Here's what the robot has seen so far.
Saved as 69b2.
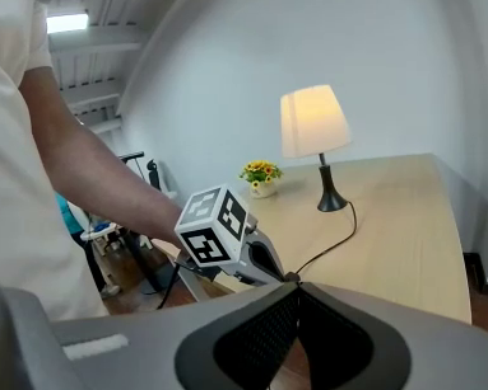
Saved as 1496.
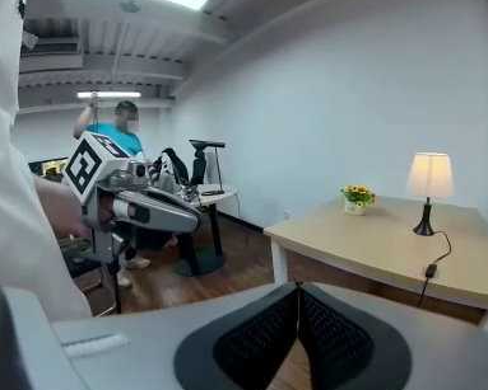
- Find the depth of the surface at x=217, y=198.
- 154.0 centimeters
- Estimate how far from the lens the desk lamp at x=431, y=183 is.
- 47.5 centimeters
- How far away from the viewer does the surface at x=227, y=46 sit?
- 235.6 centimeters
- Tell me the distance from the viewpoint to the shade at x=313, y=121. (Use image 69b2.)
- 42.1 centimeters
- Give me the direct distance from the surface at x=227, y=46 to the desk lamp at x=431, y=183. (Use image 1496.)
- 293.3 centimeters
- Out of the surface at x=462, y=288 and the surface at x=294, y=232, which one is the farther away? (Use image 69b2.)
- the surface at x=294, y=232
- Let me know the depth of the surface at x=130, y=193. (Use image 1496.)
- 23.8 centimeters
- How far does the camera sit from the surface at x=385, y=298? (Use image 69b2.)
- 20.9 centimeters
